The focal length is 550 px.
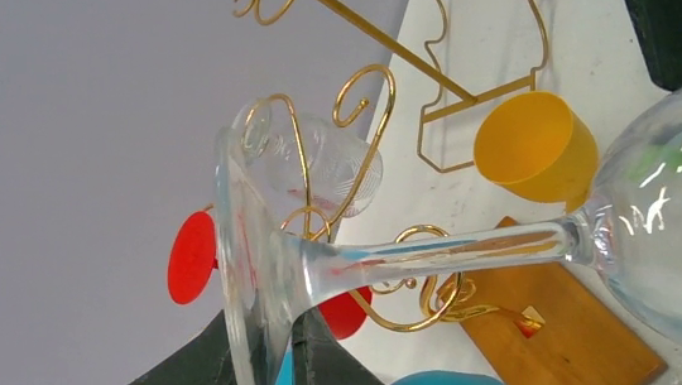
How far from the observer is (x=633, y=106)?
1.903ft

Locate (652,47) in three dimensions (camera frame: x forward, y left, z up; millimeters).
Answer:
(175, -93, 43)

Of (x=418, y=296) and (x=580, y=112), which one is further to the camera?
(x=418, y=296)

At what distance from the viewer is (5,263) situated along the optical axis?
0.546 meters

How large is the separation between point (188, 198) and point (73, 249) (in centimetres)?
15.2

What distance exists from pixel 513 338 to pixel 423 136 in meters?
0.322

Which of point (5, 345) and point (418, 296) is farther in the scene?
point (418, 296)

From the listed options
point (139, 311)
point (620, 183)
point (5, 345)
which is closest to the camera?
point (620, 183)

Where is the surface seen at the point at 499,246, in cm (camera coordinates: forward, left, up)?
(12.3, -3.5, -1.2)

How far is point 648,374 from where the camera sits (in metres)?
0.464

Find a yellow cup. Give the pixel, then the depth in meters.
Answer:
[534, 148], 0.498 meters

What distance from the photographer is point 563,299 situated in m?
0.536

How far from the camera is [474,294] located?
23.91 inches

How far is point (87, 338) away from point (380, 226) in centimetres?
40.9

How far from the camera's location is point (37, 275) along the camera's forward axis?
0.567 meters

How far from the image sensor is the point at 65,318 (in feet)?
1.928

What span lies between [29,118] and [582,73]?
59.9 cm

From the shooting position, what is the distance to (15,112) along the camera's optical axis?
54.7 centimetres
